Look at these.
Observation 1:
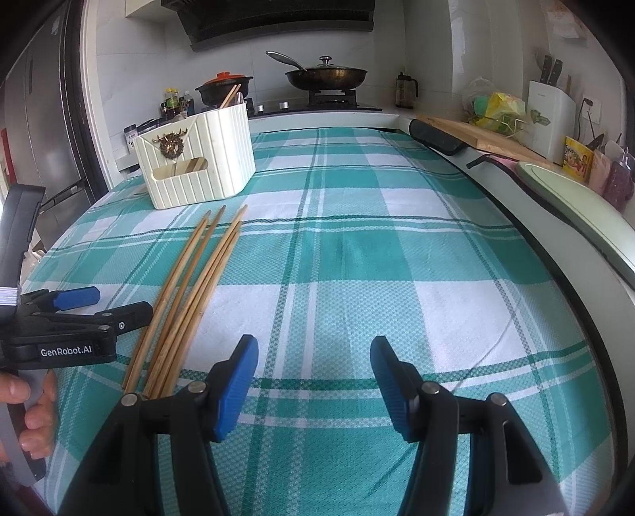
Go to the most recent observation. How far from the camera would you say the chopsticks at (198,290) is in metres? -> approx. 0.18 m
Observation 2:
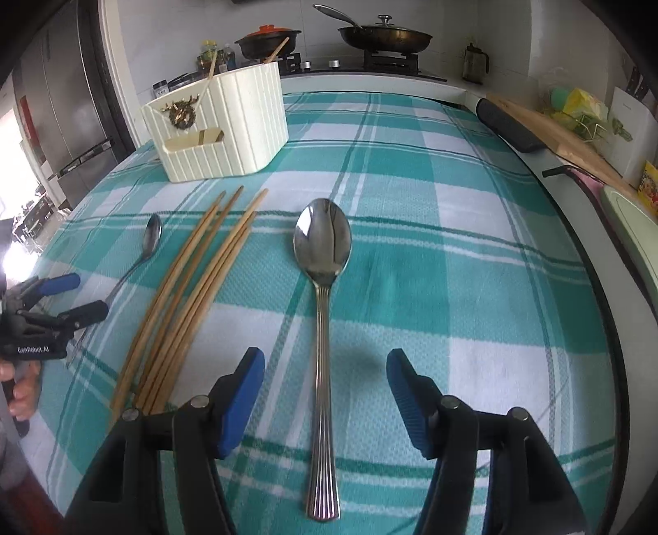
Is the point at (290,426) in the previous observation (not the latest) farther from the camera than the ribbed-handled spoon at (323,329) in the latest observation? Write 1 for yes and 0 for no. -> 0
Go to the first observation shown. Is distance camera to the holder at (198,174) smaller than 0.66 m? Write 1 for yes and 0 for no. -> 1
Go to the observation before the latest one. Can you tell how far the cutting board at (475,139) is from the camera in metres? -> approx. 0.27 m
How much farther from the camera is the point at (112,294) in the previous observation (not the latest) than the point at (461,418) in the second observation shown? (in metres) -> 0.12 m
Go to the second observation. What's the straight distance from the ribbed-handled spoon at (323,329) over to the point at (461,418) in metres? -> approx. 0.09 m
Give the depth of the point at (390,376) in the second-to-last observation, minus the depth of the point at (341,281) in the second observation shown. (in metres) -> -0.08 m
